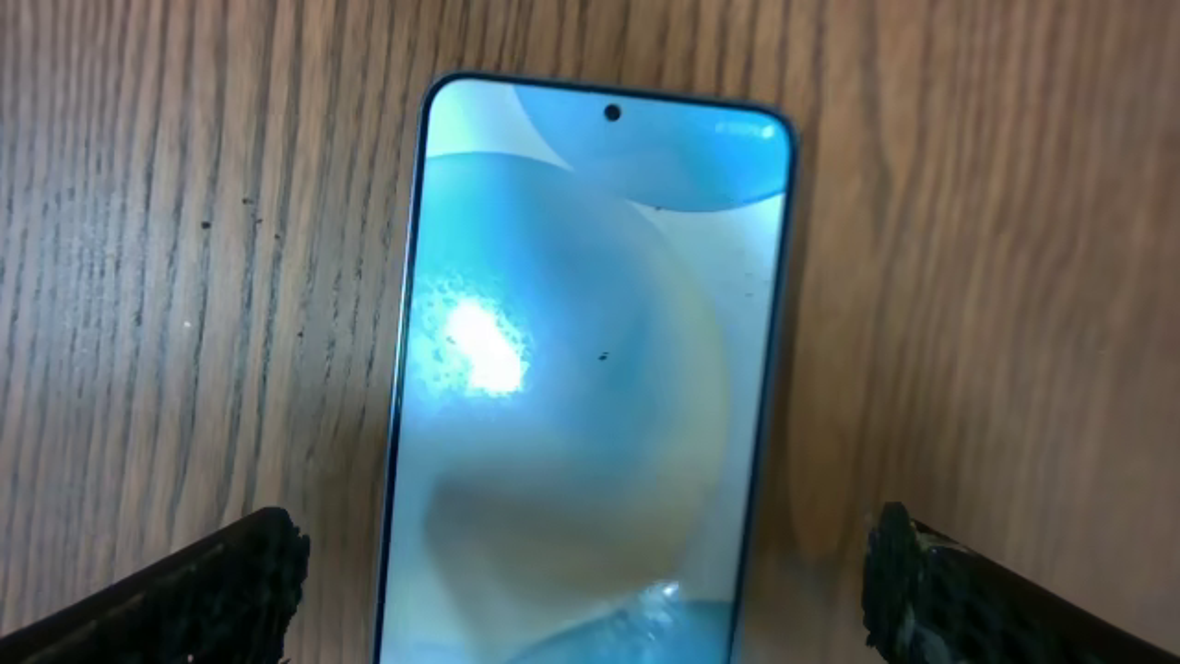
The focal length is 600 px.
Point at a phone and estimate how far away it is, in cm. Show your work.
Location: (590, 369)
Edges: (398, 366), (770, 403)
Apparent size = √((770 - 398)² + (403 - 366)²) = 374 px
Real size ≈ 7.6 cm
Distance = focal length × real size / apparent size = 600 × 7.6 / 374 = 12.2 cm
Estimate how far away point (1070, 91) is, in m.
0.131
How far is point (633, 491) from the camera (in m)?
0.123
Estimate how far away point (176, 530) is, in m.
0.127
